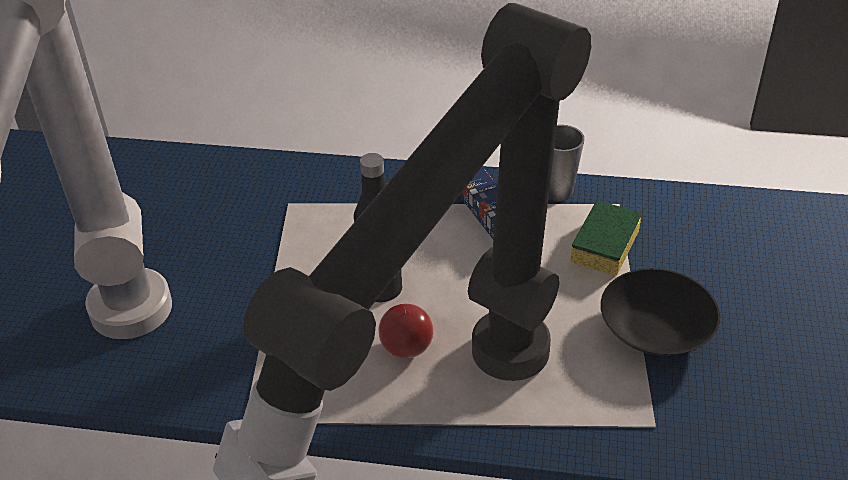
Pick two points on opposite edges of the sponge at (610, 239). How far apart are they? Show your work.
True size ≈ 7.7 cm
Edges: (582, 225), (629, 248)
Size in the image = √((629 − 582)² + (248 − 225)²) = 52 px
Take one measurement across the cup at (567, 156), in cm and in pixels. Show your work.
True size ≈ 11.6 cm
Edges: (562, 200), (571, 126)
Size in the image = √((571 − 562)² + (200 − 126)²) = 75 px
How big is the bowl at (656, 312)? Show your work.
True size ≈ 15.6 cm
Edges: (601, 312), (719, 312)
Size in the image = 719 − 601 = 118 px
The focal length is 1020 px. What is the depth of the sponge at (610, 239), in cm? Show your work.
Distance = focal length × true size ÷ size in the image = 1020 × 7.7 ÷ 52 = 151.0 cm
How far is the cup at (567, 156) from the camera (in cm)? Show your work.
Distance = focal length × true size ÷ size in the image = 1020 × 11.6 ÷ 75 = 157.8 cm
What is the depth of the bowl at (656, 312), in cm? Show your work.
Distance = focal length × true size ÷ size in the image = 1020 × 15.6 ÷ 118 = 134.8 cm
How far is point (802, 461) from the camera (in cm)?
122.7
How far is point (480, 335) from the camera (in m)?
1.338
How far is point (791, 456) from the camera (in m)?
1.233
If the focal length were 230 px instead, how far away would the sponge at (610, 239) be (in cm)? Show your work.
Distance = focal length × true size ÷ size in the image = 230 × 7.7 ÷ 52 = 34.1 cm
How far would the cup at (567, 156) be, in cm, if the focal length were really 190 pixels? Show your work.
Distance = focal length × true size ÷ size in the image = 190 × 11.6 ÷ 75 = 29.4 cm
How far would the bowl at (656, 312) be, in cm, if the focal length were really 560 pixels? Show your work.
Distance = focal length × true size ÷ size in the image = 560 × 15.6 ÷ 118 = 74.0 cm
